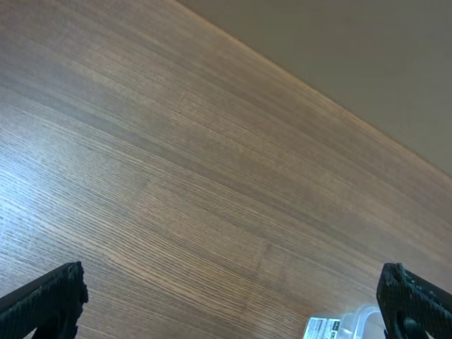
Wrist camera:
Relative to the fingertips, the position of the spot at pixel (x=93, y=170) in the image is higher.
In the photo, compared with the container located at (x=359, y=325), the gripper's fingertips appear higher.
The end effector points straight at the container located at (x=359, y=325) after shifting 11.5 cm right and 17.6 cm down.
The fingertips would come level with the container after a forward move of 11.5 cm.
